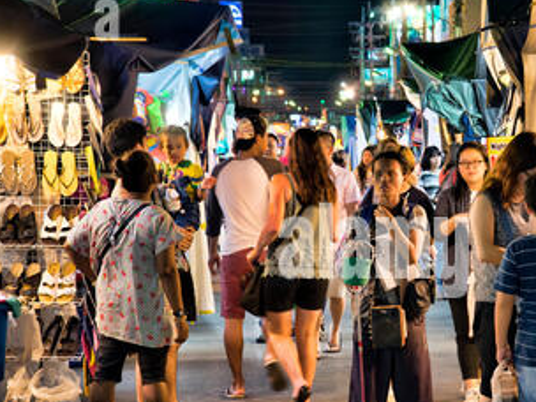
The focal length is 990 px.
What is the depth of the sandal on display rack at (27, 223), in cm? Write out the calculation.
Opposite edges: (27, 204), (27, 242)
True size: about 35.6 cm
Size in pixels = 242 - 204 = 38 px
Distance = focal length * true size / size in pixels = 990 * 35.6 / 38 = 927.5 cm
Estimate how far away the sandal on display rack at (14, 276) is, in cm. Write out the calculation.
Opposite edges: (16, 262), (9, 294)
True size: about 30.0 cm
Size in pixels = sqrt((16 - 9)^2 + (294 - 262)^2) = 33 px
Distance = focal length * true size / size in pixels = 990 * 30.0 / 33 = 900.0 cm
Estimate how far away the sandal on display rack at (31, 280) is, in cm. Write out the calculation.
Opposite edges: (36, 262), (26, 298)
True size: about 33.2 cm
Size in pixels = sqrt((36 - 26)^2 + (298 - 262)^2) = 37 px
Distance = focal length * true size / size in pixels = 990 * 33.2 / 37 = 888.3 cm
